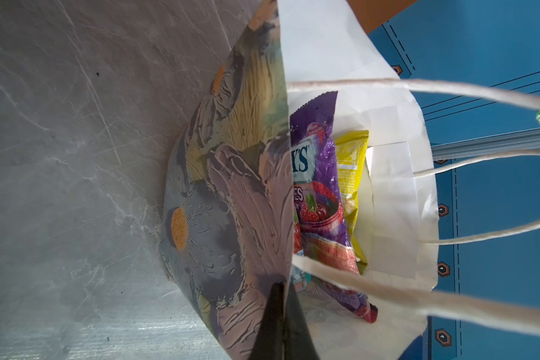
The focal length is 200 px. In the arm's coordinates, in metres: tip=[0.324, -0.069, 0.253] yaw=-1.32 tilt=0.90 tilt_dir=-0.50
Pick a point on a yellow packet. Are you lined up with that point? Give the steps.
Yellow packet: pixel (350, 143)
Going straight down, the gripper lands at: (170, 238)
Offset right in the image ≈ 0.139 m
Offset up in the image ≈ 0.107 m
Image right, in the arm's axes = (cos(yaw), sin(yaw)) = (cos(-1.32), sin(-1.32)) = (0.248, -0.969)
Image up, in the arm's axes = (-sin(yaw), cos(yaw)) = (0.969, 0.248)
Move = offset right × image right + offset up × image up = 0.139 × (0.248, -0.969) + 0.107 × (0.969, 0.248) = (0.138, -0.108) m
Target = tip + move = (0.324, -0.069) + (0.138, -0.108) = (0.462, -0.177) m
Distance to move = √(0.138² + (-0.108)²) = 0.175 m
Lined up (within 0.02 m)? 0.175 ≥ 0.02, so no
